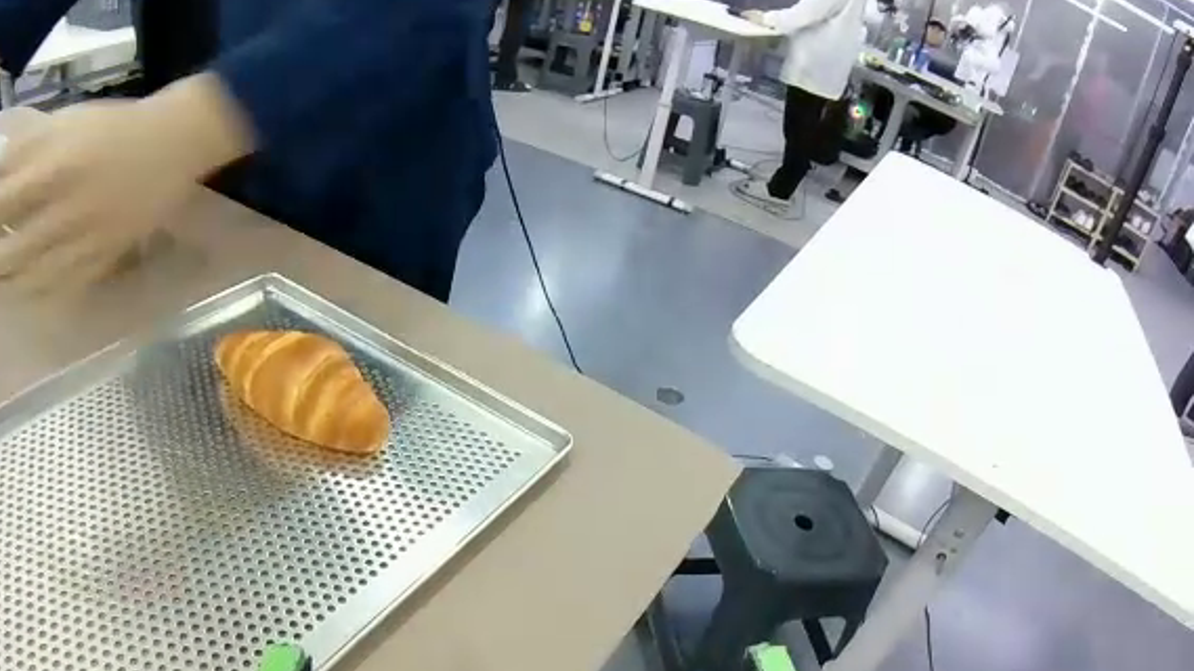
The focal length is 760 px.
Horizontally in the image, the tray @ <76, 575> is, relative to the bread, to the left.
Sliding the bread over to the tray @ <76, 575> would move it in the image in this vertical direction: down.
